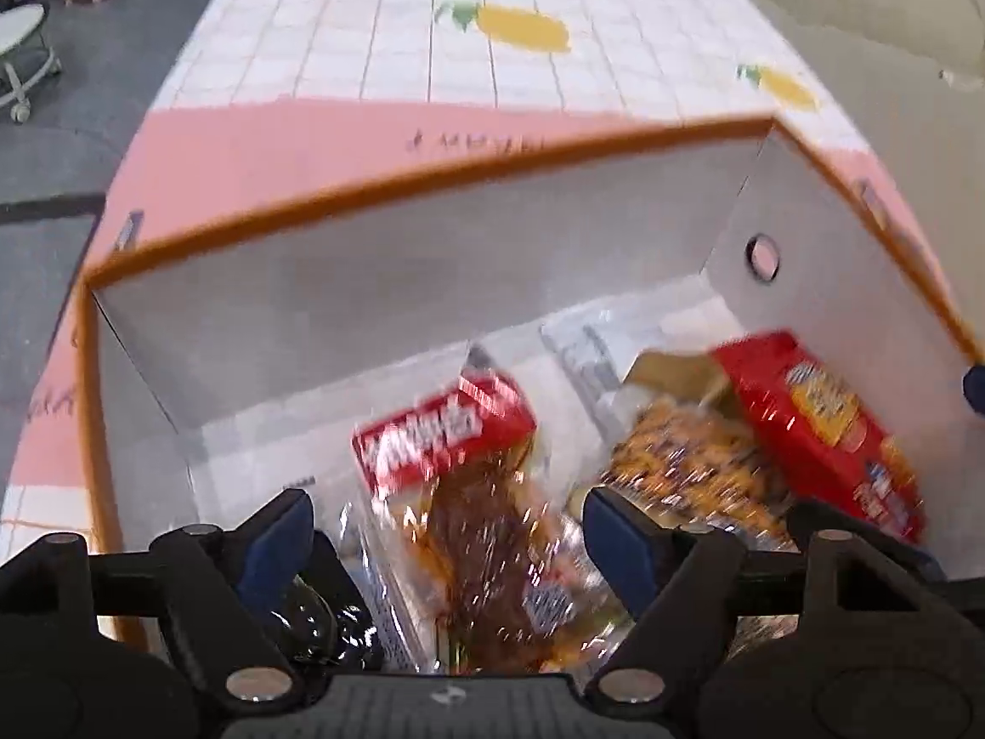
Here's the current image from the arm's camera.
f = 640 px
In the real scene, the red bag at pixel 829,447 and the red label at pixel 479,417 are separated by 133 millimeters, point to point.
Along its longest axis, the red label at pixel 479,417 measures 66 millimeters.
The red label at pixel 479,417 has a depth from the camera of 232 millimeters.
